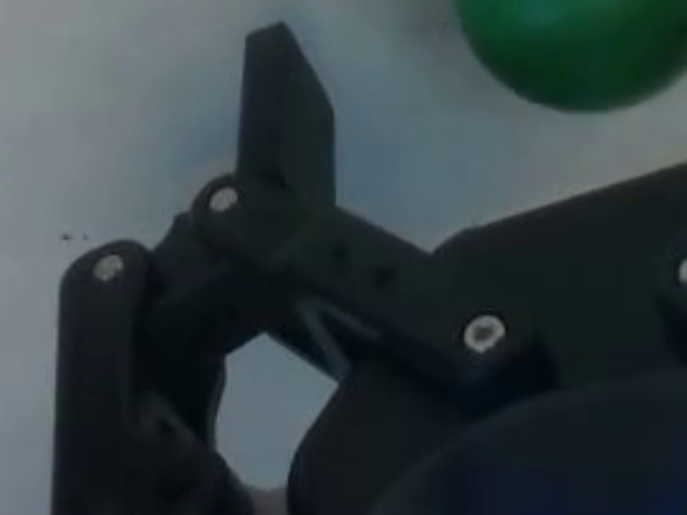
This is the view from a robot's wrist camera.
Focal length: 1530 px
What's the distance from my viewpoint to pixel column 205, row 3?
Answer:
10.7 inches.
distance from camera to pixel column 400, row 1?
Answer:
10.7 inches.
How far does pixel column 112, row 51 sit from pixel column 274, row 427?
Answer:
4.8 inches.
